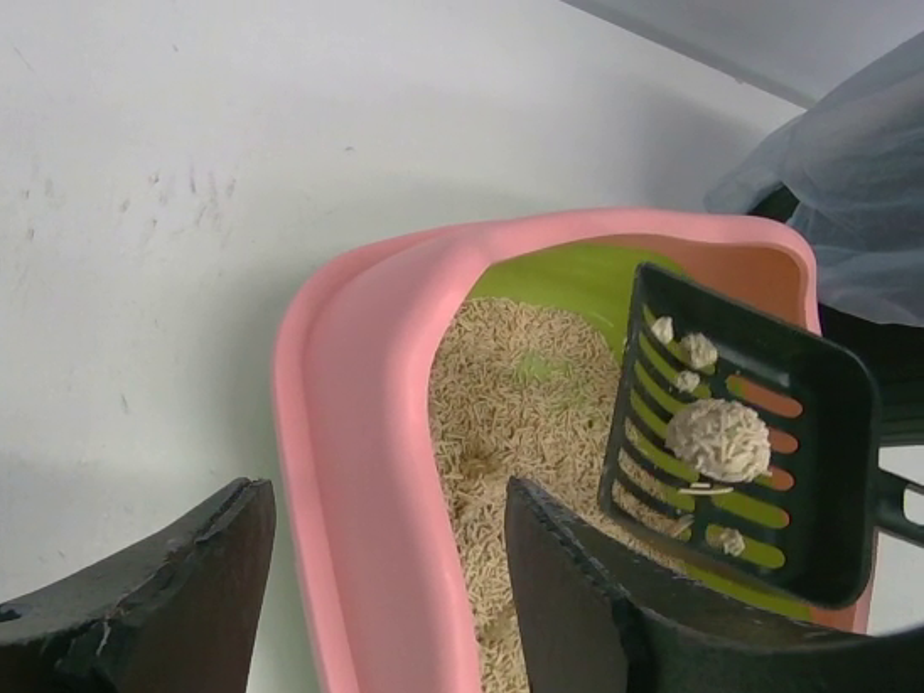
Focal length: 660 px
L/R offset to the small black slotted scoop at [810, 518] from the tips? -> Maybe 16.1 centimetres right.
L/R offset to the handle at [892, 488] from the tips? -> Maybe 19.0 centimetres right.
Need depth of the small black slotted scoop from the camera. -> 24.9 centimetres, roughly.
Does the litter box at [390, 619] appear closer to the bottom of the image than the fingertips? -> Yes.
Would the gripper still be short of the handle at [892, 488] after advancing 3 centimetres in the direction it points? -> Yes.
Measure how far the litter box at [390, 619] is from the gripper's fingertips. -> 10.2 centimetres in a straight line.
